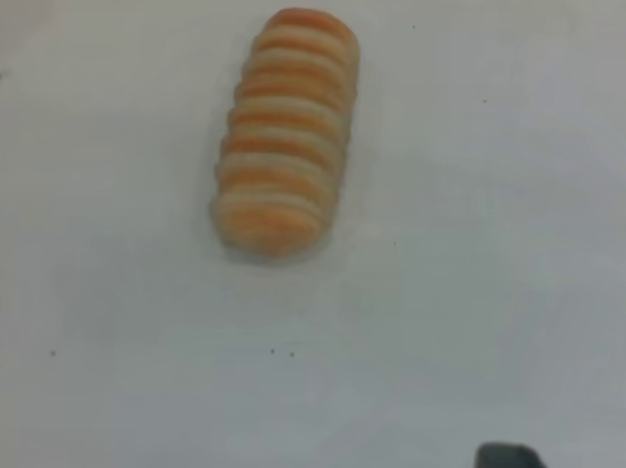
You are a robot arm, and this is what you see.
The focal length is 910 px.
If you stretched a string from the surface at column 280, row 236 straight to the surface at column 454, row 3, how long would it be? Tell me briefly.

Estimated: 21.0 cm.

The surface at column 195, row 458 further away than the surface at column 137, row 20? Yes or no?

No

is the camera less than 20 cm away from the surface at column 566, row 129
Yes or no?

No

Please tell me the depth of the surface at column 453, row 341 as seen from the camera. Answer in a sentence.

The surface at column 453, row 341 sits about 45.4 cm away.

Compare the depth of the surface at column 454, row 3 and the surface at column 280, row 236; which is closer to the camera? Tell me briefly.

Looks like the surface at column 280, row 236.

